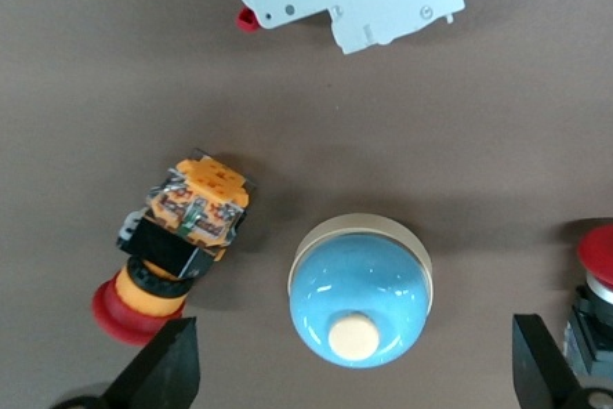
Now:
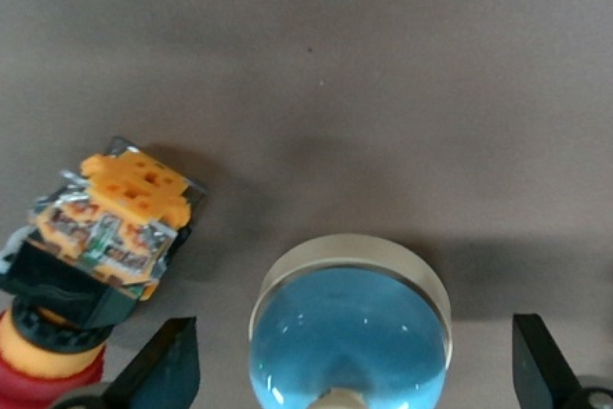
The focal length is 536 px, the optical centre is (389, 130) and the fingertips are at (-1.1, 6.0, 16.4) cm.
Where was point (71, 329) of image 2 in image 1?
[168, 280]
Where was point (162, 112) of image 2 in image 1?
[227, 130]
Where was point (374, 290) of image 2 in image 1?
[377, 250]
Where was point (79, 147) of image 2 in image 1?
[169, 155]
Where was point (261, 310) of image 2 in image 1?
[297, 266]
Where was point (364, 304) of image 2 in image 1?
[369, 259]
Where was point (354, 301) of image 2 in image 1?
[362, 257]
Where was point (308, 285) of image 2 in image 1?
[330, 247]
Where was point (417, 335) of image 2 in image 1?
[408, 280]
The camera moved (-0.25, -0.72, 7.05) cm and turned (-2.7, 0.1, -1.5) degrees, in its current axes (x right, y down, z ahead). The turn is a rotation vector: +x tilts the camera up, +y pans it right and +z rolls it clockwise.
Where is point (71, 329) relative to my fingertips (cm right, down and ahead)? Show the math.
Same point in image 1: (168, 280)
Lens distortion: small
Corrected for the turn = (168, 280) rotated by (2.7, -0.1, 1.5) degrees = (166, 247)
Shift in x = 166 - 71 = 95 px
Pixels from centre = 166 - 389 = -223 px
Depth = (focal length * move right - pixels from centre * move ahead) / shift = (536 * (-0.25) - (-223) * 7.05) / 95 = (-134 - (-1572.15)) / 95 = 1438.15 / 95 = 15.1 cm
Right of the camera: about -9.1 cm
Down from the camera: about 5.7 cm
Offset = (right, down, depth) - fingertips = (-9.1, 5.7, 15.1) - (-1.1, 6.0, 16.4) = (-8.0, -0.3, -1.3) cm
Between the fingers? no
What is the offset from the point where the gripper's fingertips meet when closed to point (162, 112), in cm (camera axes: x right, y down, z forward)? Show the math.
Same point in image 1: (227, 130)
Lens distortion: small
Corrected for the turn = (227, 130) rotated by (2.7, -0.1, 1.5) degrees = (226, 100)
Shift in x = 226 - 162 = 64 px
Pixels from centre = 226 - 389 = -163 px
Depth = (focal length * move right - pixels from centre * move ahead) / shift = (536 * (-0.25) - (-163) * 7.05) / 64 = (-134 - (-1149.15)) / 64 = 1015.15 / 64 = 15.9 cm
Right of the camera = (x - centre x) * depth / focal length = (162 - 389) * 15.9 / 536 = -6.7 cm
Down from the camera = (y - centre y) * depth / focal length = (112 - 130) * 15.9 / 536 = -0.5 cm
Offset = (right, down, depth) - fingertips = (-6.7, -0.5, 15.9) - (-1.1, 6.0, 16.4) = (-5.6, -6.5, -0.5) cm
Between the fingers? no
